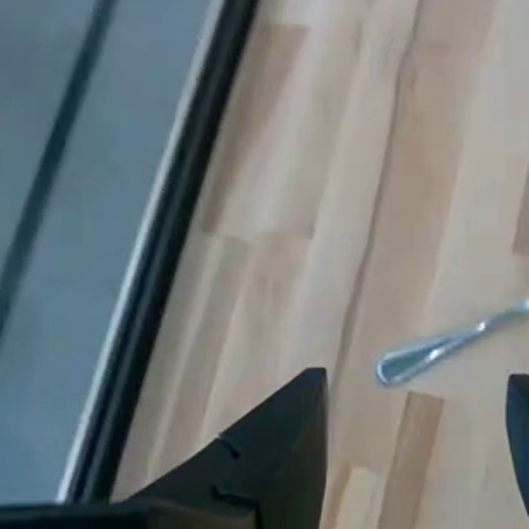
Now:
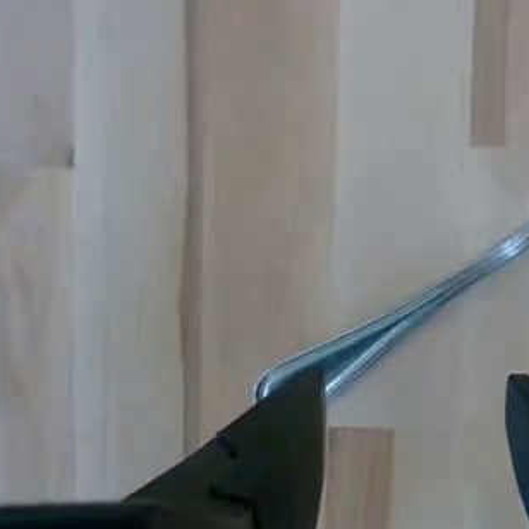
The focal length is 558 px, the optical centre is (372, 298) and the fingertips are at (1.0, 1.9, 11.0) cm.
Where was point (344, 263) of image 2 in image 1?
[434, 303]
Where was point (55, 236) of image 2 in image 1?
[296, 270]
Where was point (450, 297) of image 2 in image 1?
[490, 330]
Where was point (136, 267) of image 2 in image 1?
[330, 290]
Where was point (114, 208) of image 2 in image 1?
[326, 260]
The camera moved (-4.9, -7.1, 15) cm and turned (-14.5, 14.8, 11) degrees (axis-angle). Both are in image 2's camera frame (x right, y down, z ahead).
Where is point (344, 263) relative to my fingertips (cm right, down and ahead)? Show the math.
In image 1: (434, 303)
Lens distortion: small
With the camera's turn undone = (434, 303) rotated by (14.5, -14.8, -11) degrees = (275, 160)
Shift in y = 160 − 263 = -103 px
Pixels from centre = 160 − 298 = -138 px
Depth = (focal length × move down − pixels from centre × move ahead) / shift = (558 × (-7.1) − (-138) × 15) / (-103) = (-3961.8 − (-2070)) / (-103) = -1891.8 / (-103) = 18.4 cm
Right of the camera = (x − centre x) × depth / focal length = (344 − 372) × 18.4 / 558 = -0.9 cm
Down from the camera = (y − centre y) × depth / focal length = (263 − 298) × 18.4 / 558 = -1.2 cm
Offset = (right, down, depth) − fingertips = (-0.9, -1.2, 18.4) − (1.0, 1.9, 11.0) = (-1.9, -3.1, 7.4) cm
Is that point where the fingertips would close? no
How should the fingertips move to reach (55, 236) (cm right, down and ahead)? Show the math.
In image 1: (296, 270)
Lens distortion: small
With the camera's turn undone = (296, 270) rotated by (14.5, -14.8, -11) degrees = (114, 148)
Shift in y = 148 − 236 = -88 px
Pixels from centre = 148 − 298 = -150 px
Depth = (focal length × move down − pixels from centre × move ahead) / shift = (558 × (-7.1) − (-150) × 15) / (-88) = (-3961.8 − (-2250)) / (-88) = -1711.8 / (-88) = 19.5 cm
Right of the camera = (x − centre x) × depth / focal length = (55 − 372) × 19.5 / 558 = -11.1 cm
Down from the camera = (y − centre y) × depth / focal length = (236 − 298) × 19.5 / 558 = -2.2 cm
Offset = (right, down, depth) − fingertips = (-11.1, -2.2, 19.5) − (1.0, 1.9, 11.0) = (-12.1, -4.1, 8.5) cm
Is that point where the fingertips would close? no
